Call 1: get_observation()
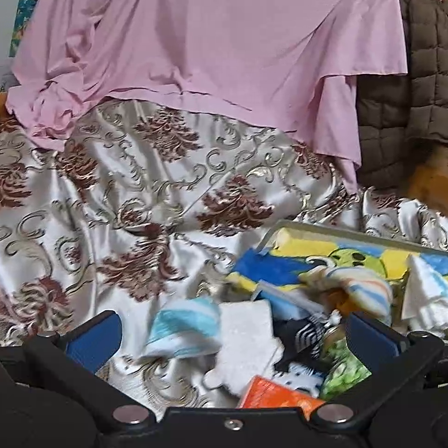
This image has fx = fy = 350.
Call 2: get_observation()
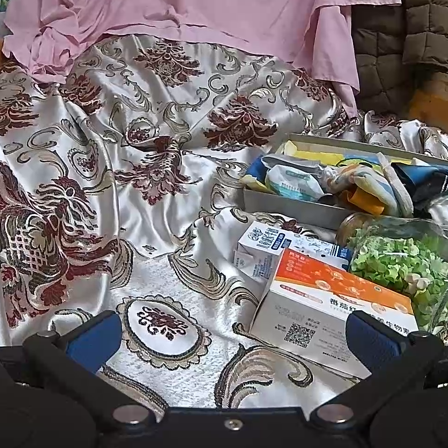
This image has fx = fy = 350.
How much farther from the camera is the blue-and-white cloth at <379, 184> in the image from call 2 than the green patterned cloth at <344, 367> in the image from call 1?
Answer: 6 cm.
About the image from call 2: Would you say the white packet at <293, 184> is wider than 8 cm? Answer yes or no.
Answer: No.
